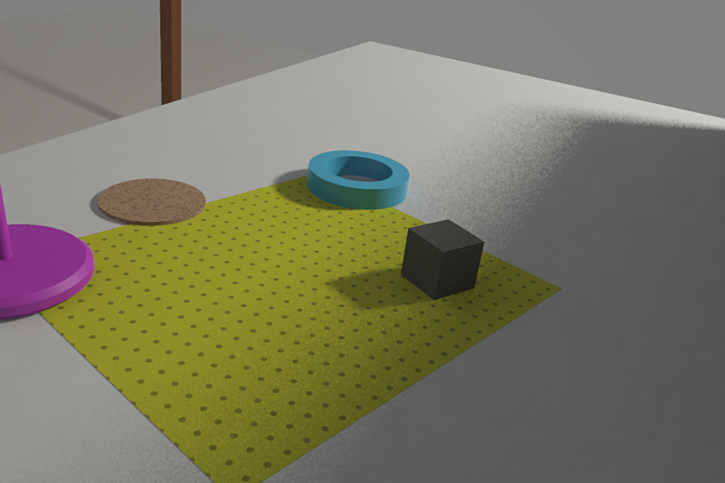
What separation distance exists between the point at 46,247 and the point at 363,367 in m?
0.279

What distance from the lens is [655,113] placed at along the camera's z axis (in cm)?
126.4

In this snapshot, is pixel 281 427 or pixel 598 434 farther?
pixel 598 434

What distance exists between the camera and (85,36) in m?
5.177

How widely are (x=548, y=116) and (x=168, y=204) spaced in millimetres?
706

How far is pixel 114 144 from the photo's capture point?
2.731ft

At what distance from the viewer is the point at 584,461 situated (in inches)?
17.62

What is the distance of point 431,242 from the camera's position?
59.2 centimetres

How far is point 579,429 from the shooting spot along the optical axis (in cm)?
47.4

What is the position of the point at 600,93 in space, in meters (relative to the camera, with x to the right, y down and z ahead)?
(0.459, -0.285, 1.350)

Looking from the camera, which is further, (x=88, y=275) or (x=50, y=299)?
(x=88, y=275)

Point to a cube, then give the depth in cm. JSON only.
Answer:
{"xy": [442, 258], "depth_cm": 58.2}

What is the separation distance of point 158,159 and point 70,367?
1.259ft

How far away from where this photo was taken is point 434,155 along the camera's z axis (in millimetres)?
930

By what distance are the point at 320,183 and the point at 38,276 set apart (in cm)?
31.3

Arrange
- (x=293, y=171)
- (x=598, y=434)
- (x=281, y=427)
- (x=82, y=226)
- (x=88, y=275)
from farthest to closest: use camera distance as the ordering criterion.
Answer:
(x=293, y=171)
(x=82, y=226)
(x=88, y=275)
(x=598, y=434)
(x=281, y=427)

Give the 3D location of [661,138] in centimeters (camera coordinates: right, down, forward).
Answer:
(48.1, -16.6, 112.5)

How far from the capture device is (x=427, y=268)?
60.0cm
